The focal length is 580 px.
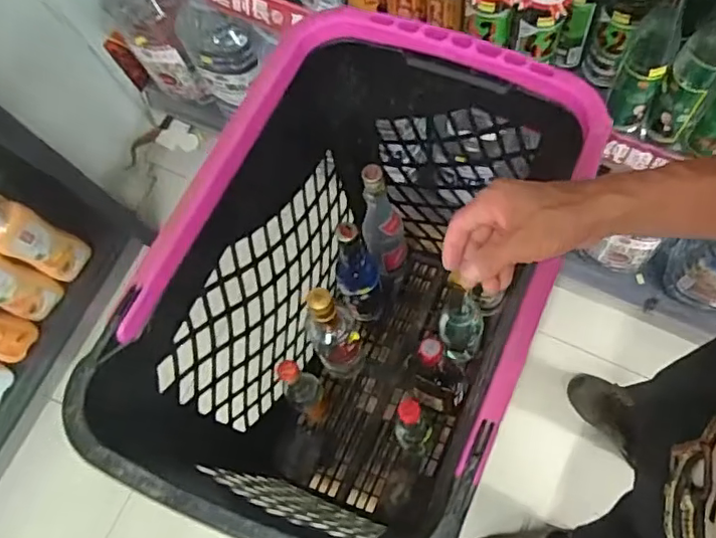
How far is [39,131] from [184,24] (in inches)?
17.87

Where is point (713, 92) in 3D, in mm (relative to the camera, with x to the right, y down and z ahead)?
(453, -223, 716)

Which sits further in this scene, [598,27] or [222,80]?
[222,80]

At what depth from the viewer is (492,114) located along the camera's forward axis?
73.5 cm

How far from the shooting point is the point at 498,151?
77.1 centimetres

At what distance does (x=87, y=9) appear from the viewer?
125.1 cm

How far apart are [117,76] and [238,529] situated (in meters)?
1.152

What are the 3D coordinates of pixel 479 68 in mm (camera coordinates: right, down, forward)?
(144, -222, 687)

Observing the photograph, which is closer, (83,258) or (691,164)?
(691,164)

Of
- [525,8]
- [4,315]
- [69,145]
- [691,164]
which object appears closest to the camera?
[691,164]

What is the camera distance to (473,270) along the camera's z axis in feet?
1.543

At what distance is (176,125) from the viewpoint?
1.540m

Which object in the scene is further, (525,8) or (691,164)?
(525,8)

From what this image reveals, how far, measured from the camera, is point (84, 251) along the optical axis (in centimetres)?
129.6

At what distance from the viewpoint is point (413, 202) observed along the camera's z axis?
3.074 feet

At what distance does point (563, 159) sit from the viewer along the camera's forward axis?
0.728 meters

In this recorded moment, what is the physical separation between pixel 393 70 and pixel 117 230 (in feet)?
2.610

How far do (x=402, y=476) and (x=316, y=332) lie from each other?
0.267 meters

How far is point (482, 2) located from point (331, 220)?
360 millimetres

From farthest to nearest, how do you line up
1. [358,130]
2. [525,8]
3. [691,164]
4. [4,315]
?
1. [4,315]
2. [358,130]
3. [525,8]
4. [691,164]

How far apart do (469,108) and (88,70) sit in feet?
3.012

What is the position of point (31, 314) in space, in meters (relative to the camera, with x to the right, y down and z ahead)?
(-0.628, 0.102, 1.255)

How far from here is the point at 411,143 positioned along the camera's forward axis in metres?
0.846
